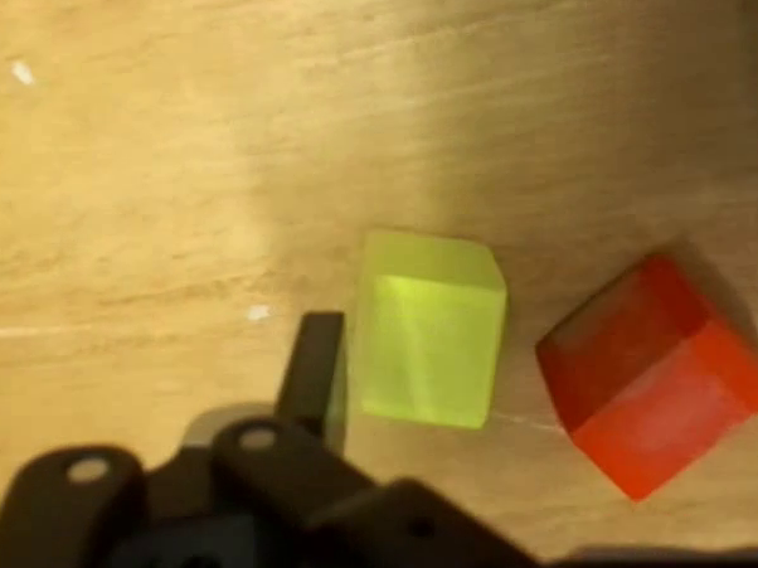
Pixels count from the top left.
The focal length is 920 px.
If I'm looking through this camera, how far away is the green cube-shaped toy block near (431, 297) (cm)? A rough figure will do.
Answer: 19 centimeters
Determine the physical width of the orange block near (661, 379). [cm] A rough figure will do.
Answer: 4 centimeters
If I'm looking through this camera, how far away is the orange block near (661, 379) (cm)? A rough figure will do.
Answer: 19 centimeters
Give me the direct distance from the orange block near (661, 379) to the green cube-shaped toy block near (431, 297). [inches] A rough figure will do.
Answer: 2 inches
